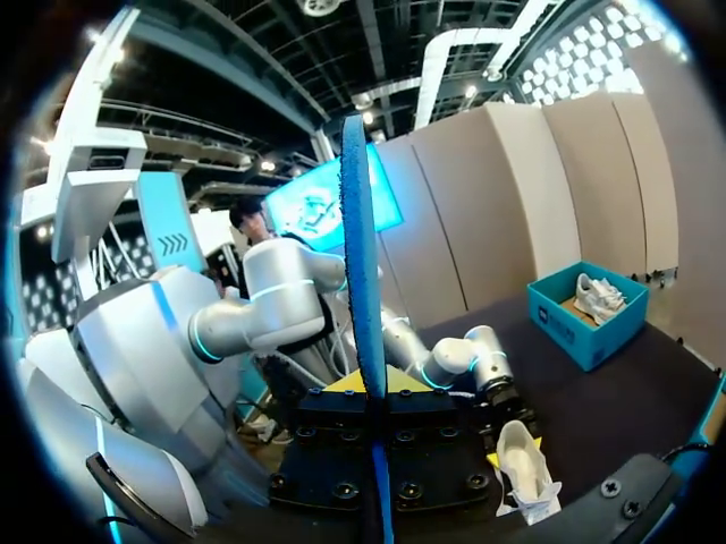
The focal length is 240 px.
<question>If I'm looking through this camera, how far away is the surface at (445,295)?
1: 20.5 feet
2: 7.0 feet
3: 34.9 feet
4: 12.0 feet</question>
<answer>2</answer>
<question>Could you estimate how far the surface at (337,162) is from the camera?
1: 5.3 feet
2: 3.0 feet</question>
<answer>1</answer>
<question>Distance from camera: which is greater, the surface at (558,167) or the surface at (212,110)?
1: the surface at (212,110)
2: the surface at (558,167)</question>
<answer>1</answer>
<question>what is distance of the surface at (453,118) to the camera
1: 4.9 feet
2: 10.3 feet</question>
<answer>1</answer>
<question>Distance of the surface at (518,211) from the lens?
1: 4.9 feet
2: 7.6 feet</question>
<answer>1</answer>
